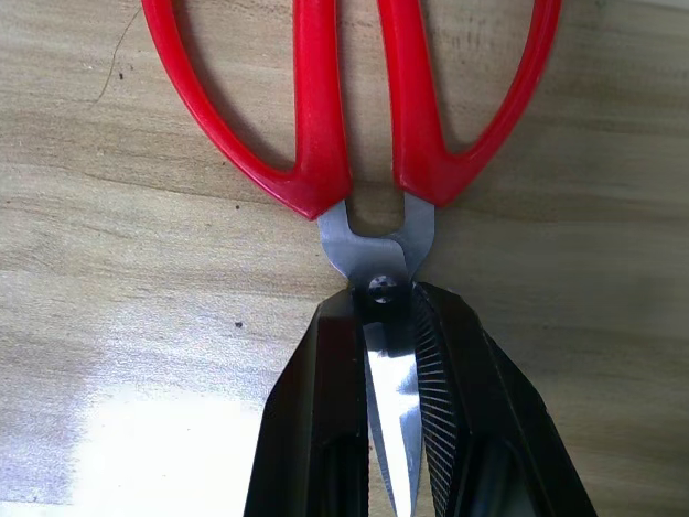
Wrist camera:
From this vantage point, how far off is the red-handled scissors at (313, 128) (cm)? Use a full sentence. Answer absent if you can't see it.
The distance between the lens and the red-handled scissors at (313, 128) is 10.0cm.
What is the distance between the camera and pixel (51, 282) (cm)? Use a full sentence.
The z-distance from the camera to pixel (51, 282) is 10.4cm.
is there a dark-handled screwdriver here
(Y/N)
N
